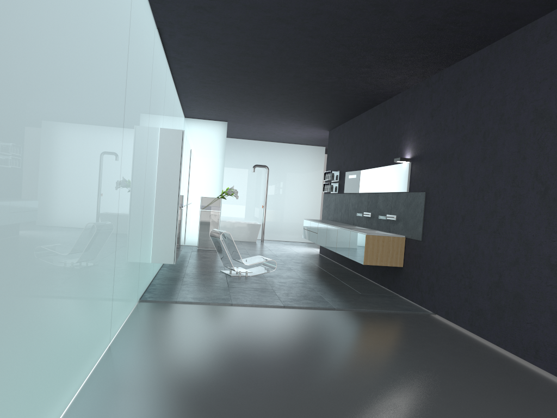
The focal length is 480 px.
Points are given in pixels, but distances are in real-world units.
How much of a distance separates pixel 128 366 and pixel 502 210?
455 centimetres

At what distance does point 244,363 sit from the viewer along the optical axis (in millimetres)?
4533

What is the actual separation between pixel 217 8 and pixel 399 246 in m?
4.99

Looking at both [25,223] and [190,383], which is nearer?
[25,223]

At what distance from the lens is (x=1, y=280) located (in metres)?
2.11

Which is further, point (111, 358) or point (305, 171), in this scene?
point (305, 171)

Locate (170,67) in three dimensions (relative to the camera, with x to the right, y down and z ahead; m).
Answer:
(-1.95, -2.74, 8.69)

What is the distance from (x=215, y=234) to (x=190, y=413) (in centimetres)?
619

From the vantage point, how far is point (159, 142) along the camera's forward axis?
7.86 metres

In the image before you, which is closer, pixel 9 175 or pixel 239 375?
pixel 9 175

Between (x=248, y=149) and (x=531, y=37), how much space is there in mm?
13462

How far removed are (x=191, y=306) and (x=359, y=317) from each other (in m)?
2.37

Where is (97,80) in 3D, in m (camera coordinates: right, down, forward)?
(-1.33, -1.02, 3.54)

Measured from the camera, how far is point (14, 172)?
2.16 meters

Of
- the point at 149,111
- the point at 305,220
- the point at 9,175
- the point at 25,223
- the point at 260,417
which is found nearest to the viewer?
the point at 9,175

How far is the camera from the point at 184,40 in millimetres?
7095

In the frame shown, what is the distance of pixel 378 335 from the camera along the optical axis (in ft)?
19.4

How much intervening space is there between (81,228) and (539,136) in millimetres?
4725

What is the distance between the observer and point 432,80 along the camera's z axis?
7.98 meters

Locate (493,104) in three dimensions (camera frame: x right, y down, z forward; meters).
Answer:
(2.75, -1.47, 6.17)

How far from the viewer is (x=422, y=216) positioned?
7.93 meters

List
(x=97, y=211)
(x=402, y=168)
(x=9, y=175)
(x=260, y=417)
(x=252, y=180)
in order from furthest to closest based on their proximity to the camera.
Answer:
(x=252, y=180)
(x=402, y=168)
(x=97, y=211)
(x=260, y=417)
(x=9, y=175)

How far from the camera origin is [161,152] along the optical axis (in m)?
7.87
